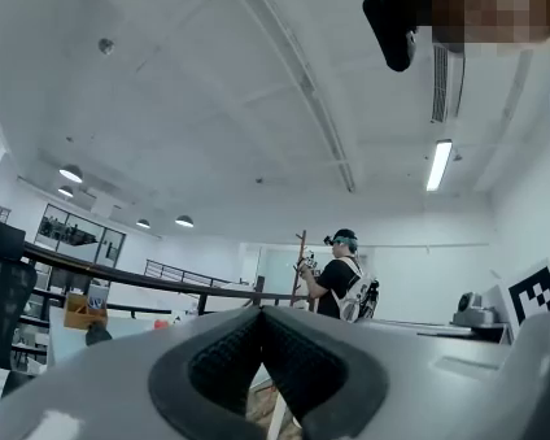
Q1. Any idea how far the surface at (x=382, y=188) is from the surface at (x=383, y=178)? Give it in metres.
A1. 0.29 m

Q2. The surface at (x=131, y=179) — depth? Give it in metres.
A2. 5.25 m

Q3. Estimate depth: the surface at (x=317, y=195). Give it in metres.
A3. 4.72 m

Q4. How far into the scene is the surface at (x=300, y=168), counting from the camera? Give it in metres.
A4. 4.09 m

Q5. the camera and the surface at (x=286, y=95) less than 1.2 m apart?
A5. no

